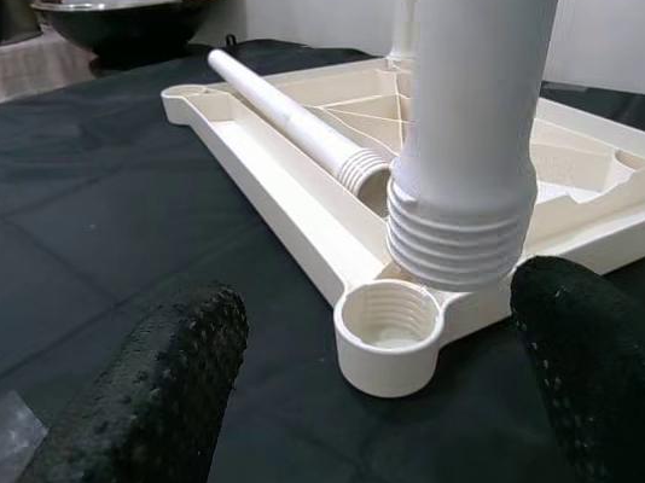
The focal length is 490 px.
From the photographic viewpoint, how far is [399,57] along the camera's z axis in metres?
0.676

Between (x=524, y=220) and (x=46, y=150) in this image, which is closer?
(x=524, y=220)

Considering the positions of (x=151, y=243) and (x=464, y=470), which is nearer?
(x=464, y=470)

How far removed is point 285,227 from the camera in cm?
35.0

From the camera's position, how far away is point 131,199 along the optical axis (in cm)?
43.8

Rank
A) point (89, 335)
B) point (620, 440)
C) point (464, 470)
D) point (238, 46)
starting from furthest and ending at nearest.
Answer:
point (238, 46) → point (89, 335) → point (464, 470) → point (620, 440)

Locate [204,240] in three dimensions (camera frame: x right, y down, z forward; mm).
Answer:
(-89, 0, 378)

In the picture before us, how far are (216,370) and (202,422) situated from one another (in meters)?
0.011

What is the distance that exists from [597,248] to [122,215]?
0.356m

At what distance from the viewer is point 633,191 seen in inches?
14.41

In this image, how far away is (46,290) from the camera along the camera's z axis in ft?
1.103

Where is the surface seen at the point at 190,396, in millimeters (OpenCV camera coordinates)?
(-19, 22, 71)

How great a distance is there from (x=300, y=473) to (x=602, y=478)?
0.173 metres

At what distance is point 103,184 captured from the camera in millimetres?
464

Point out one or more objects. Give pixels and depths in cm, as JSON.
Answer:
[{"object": "loose leg", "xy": [284, 114], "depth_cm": 46.5}, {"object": "empty corner socket", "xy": [390, 327], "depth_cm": 27.2}]

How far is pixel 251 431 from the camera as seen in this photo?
238mm

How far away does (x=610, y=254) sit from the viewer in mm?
297

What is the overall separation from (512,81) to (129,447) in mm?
95
